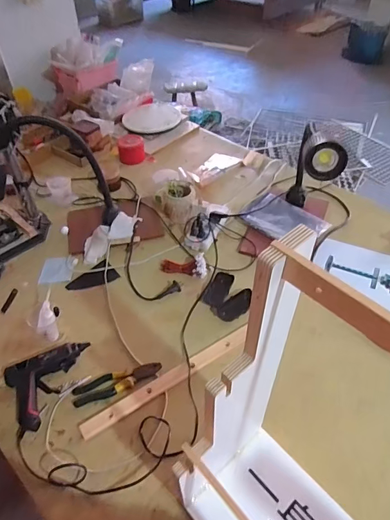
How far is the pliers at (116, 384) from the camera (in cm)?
79.5
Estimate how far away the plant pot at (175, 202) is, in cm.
117.7
